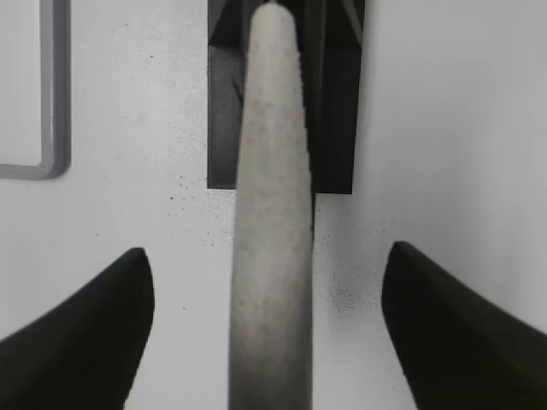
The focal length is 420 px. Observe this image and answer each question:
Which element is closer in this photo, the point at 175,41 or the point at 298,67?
the point at 298,67

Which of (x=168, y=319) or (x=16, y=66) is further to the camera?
(x=168, y=319)

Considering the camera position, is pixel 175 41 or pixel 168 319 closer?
pixel 175 41

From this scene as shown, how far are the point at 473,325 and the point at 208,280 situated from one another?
0.18 m

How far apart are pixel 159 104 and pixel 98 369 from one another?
0.16m

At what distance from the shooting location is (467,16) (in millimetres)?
216

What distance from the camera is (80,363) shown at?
0.08m

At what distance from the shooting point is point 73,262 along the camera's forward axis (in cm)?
24.0

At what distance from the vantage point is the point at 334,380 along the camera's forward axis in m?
0.25

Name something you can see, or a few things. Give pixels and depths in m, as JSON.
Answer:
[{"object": "knife handle", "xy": [270, 256], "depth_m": 0.088}]

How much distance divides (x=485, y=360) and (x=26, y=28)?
24.2 centimetres

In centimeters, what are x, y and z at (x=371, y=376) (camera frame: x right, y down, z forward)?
(5.7, 11.1, 25.1)

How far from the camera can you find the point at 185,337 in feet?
0.81

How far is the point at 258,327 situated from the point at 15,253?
20.8 centimetres

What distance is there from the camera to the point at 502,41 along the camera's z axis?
21.8 centimetres

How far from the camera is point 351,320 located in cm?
24.5

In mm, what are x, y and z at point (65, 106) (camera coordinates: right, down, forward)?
(-111, -44, 224)

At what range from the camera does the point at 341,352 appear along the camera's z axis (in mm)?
249
